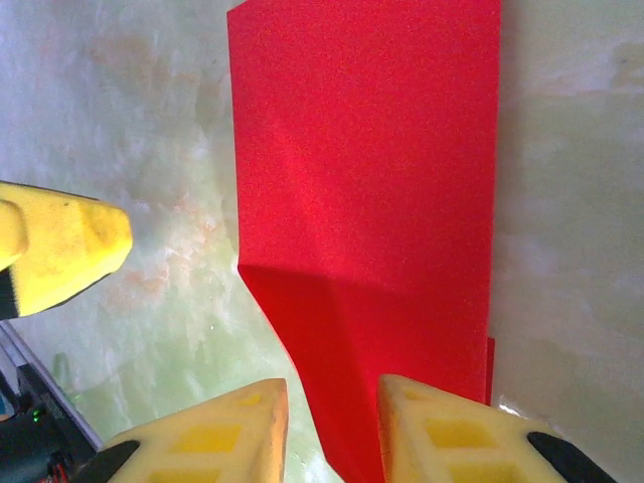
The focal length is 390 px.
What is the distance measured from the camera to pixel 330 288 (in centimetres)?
12.9

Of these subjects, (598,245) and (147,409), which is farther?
(147,409)

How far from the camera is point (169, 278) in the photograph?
0.198 meters

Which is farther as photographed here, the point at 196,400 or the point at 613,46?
the point at 196,400

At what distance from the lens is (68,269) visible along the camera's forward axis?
0.523ft

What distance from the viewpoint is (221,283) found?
0.556 ft

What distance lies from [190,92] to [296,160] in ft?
0.232

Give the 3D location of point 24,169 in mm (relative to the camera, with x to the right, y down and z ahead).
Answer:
(-265, -64, 341)

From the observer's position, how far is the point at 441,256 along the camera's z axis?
0.102 m

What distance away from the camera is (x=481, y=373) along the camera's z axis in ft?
0.326

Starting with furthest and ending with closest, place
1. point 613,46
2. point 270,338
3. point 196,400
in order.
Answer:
1. point 196,400
2. point 270,338
3. point 613,46

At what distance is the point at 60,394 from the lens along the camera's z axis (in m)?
0.353

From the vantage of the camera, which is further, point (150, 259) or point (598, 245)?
point (150, 259)

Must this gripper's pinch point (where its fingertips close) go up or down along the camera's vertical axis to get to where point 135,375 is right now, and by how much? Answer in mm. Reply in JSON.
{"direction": "down", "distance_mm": 46}

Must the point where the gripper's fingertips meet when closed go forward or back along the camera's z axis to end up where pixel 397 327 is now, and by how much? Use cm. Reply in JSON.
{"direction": "forward", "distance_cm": 2.0}

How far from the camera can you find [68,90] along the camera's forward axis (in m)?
0.254

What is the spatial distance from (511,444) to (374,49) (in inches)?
3.90

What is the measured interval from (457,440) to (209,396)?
14.7cm

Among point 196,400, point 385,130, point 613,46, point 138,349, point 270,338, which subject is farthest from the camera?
point 138,349

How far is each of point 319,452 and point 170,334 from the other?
4.12 inches

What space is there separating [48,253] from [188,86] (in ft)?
0.298

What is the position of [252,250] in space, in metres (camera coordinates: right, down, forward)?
(-0.028, 0.003, 0.152)

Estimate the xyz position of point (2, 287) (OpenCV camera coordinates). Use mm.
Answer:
(-135, 19, 162)

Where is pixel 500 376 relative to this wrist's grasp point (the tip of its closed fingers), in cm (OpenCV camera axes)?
(4.2, -0.3, 0.5)

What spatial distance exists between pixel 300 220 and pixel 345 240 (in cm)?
2.0

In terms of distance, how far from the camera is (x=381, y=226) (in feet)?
0.371

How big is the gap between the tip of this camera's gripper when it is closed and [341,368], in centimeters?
3.7
